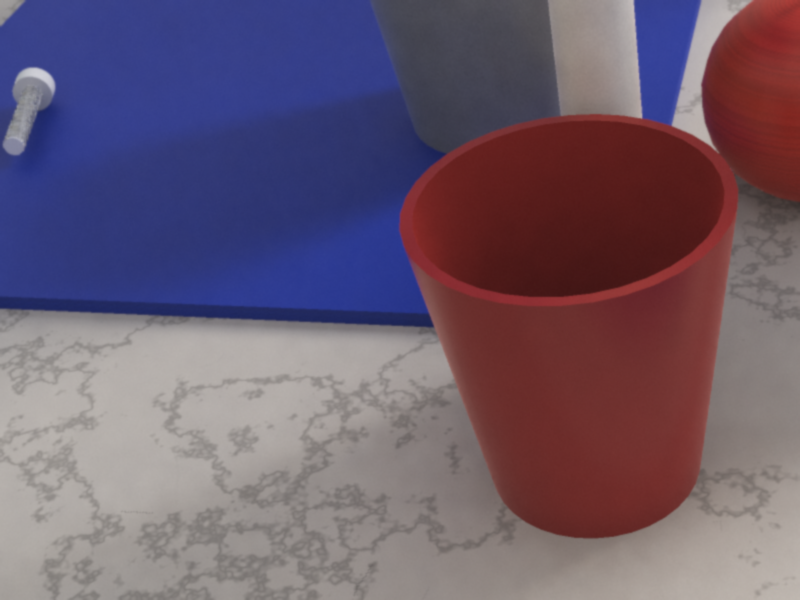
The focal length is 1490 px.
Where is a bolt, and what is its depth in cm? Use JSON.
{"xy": [29, 101], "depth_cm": 57.0}
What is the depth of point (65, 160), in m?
0.551
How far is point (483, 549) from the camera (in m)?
0.370
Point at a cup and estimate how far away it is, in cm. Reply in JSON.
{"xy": [585, 366], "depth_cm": 32.2}
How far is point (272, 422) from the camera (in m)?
0.422
